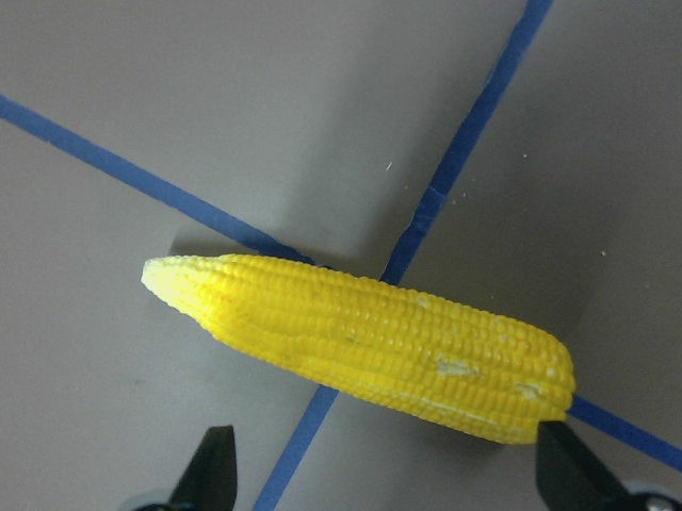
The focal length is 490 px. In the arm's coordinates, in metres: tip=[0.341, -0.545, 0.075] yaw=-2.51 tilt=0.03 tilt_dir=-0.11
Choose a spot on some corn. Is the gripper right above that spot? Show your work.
Corn: at (362, 340)
Spot straight below the gripper: (377, 395)
Error right in the image ≈ -0.006 m
Error up in the image ≈ 0.023 m
Image right, in the arm's axes = (cos(yaw), sin(yaw)) = (cos(-2.51), sin(-2.51)) = (-0.807, -0.590)
Image up, in the arm's axes = (-sin(yaw), cos(yaw)) = (0.590, -0.807)
Move = error right × image right + error up × image up = -0.006 × (-0.807, -0.590) + 0.023 × (0.590, -0.807) = (0.018, -0.015) m
New position = tip + move = (0.341, -0.545) + (0.018, -0.015) = (0.359, -0.560) m
Length of the move = √(0.018² + (-0.015)²) = 0.023 m
Lined up (within 0.02 m)? 0.023 ≥ 0.02, so no
